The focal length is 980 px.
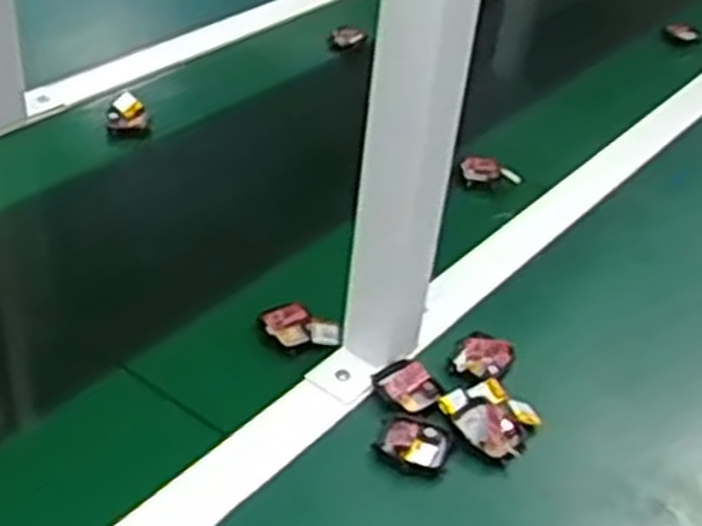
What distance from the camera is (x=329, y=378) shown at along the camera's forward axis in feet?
2.119

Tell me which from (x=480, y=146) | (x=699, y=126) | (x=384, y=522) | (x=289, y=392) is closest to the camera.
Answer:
(x=384, y=522)

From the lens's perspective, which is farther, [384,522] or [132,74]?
[132,74]

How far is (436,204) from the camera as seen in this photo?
592mm

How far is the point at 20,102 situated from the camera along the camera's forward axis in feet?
2.771

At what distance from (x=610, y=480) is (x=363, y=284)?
194 mm

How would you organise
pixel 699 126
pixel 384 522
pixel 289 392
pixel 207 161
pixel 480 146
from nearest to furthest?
pixel 384 522 < pixel 289 392 < pixel 699 126 < pixel 207 161 < pixel 480 146

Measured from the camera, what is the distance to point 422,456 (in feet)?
1.928

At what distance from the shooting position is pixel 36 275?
93.9 centimetres

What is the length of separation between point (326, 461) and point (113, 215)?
0.419 meters

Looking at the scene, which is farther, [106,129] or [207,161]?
[207,161]

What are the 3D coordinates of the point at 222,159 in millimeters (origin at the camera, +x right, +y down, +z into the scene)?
(-142, -115, 1082)

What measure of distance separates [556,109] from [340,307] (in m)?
0.648

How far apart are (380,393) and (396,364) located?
0.100ft

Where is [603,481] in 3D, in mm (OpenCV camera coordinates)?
(153, 132, 590)

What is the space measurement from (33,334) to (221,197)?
25.4 cm

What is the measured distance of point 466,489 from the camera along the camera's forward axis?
576 millimetres

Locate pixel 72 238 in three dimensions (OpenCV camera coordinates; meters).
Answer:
(-0.260, -0.023, 0.916)

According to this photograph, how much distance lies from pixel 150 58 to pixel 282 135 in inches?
8.27

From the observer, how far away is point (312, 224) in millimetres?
1075

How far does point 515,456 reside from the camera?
1.963 ft

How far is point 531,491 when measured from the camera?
22.82 inches
